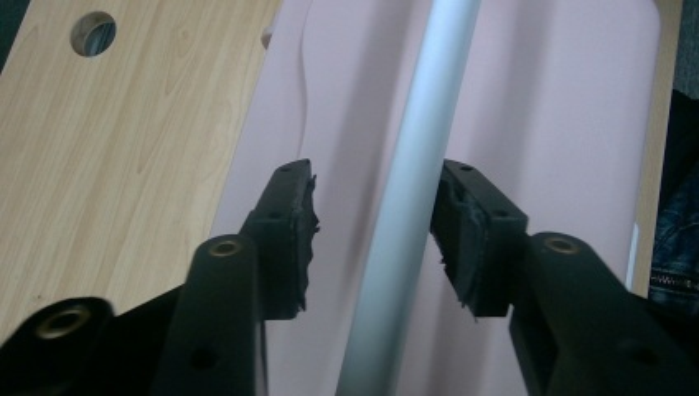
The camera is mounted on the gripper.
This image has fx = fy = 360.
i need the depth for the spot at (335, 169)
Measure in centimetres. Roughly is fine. 18 centimetres
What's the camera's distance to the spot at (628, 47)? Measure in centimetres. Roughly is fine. 16 centimetres
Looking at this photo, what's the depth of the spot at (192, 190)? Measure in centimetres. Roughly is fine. 31 centimetres
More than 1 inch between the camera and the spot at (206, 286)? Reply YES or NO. YES
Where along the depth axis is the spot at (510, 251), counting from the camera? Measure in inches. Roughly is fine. 3 inches
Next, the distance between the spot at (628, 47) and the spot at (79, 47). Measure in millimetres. 449 millimetres
